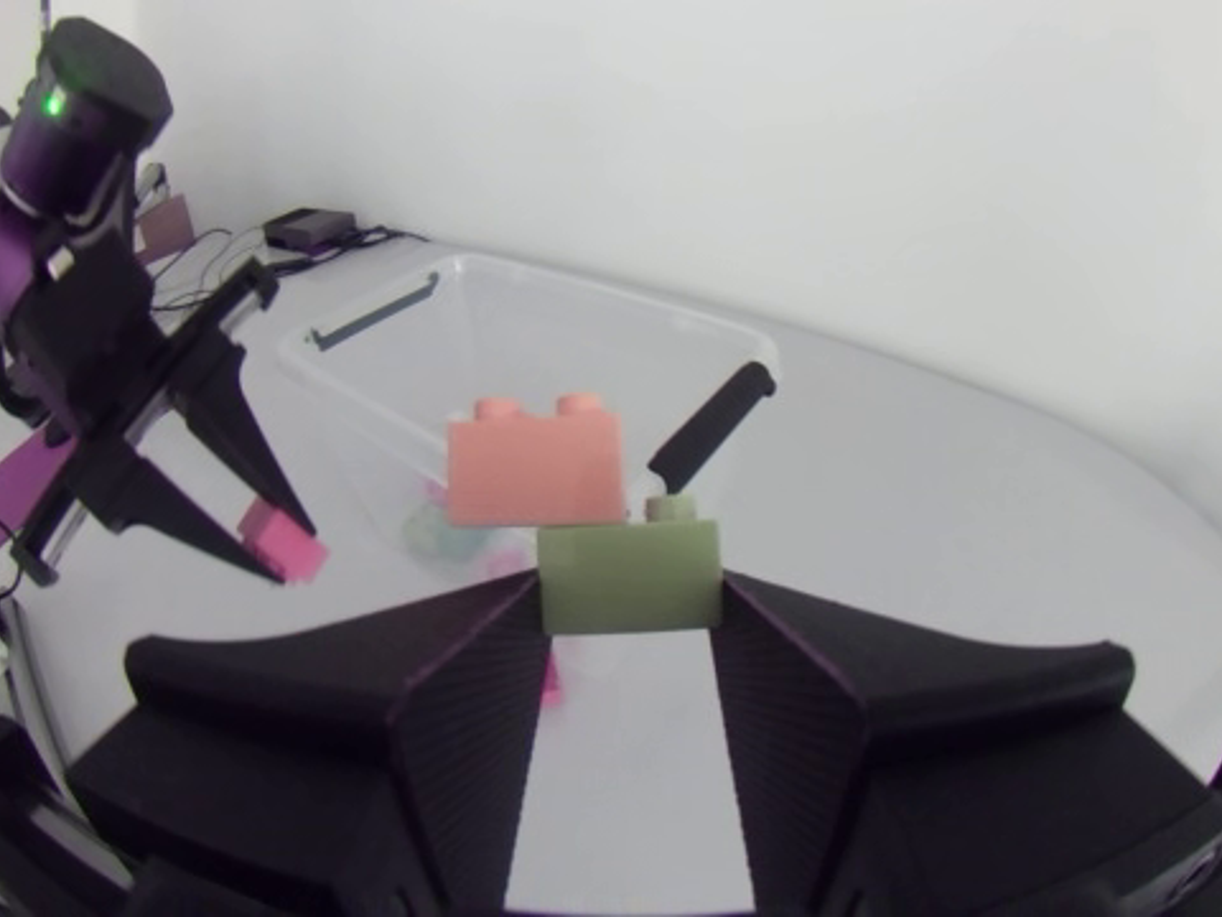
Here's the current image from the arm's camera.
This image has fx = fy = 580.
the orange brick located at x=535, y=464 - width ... 20 mm
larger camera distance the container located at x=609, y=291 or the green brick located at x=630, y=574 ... the container
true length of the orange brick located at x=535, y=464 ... 32 mm
